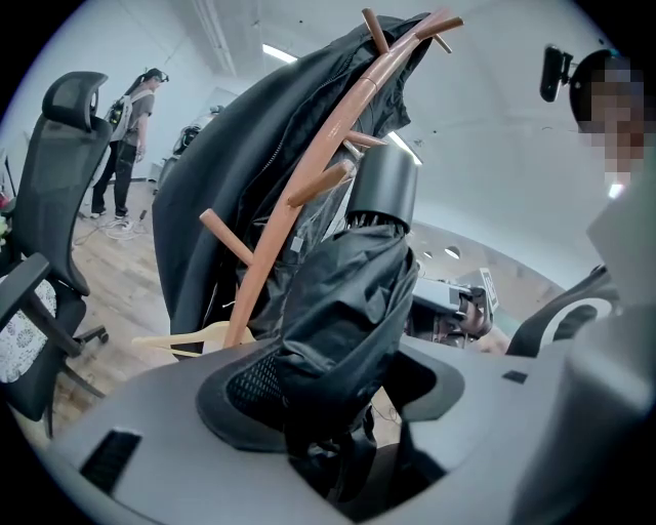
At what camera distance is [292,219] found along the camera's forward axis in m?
0.20

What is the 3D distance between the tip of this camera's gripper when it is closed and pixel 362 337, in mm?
37

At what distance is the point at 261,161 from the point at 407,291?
0.792 ft

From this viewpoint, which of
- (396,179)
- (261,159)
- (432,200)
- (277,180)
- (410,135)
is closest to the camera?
(396,179)

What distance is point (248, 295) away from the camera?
228 millimetres

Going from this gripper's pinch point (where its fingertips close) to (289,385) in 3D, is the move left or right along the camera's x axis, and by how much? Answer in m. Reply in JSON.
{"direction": "left", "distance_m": 0.032}

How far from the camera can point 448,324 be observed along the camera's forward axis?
0.570 ft

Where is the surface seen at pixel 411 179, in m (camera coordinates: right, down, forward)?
(0.062, -0.062, 0.101)

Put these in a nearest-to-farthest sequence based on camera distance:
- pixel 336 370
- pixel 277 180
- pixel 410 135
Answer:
pixel 336 370 → pixel 277 180 → pixel 410 135

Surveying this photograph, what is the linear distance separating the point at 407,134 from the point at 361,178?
13.873 ft

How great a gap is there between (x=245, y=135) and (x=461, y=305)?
0.37 meters

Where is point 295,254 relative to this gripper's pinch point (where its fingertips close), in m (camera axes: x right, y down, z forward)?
(-0.061, -0.064, 0.130)

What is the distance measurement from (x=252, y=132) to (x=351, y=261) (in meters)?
0.23

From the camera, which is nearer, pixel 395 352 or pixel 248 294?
pixel 395 352

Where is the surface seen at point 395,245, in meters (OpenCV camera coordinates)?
(0.040, -0.010, 0.089)

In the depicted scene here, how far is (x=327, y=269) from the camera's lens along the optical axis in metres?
0.09

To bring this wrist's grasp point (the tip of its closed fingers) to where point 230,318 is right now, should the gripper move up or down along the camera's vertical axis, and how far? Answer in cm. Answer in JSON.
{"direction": "down", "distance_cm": 5.3}

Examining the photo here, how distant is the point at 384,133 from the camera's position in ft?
0.91

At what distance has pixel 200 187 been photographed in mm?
184

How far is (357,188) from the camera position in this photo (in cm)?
10.7

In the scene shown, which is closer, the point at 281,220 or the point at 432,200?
the point at 281,220

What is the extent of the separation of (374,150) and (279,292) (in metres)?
0.25

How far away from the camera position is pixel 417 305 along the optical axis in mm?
167

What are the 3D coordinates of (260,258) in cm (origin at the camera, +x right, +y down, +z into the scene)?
(-9.7, -0.4, 20.8)

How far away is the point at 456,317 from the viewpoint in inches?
6.46

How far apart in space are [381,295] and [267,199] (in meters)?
0.23
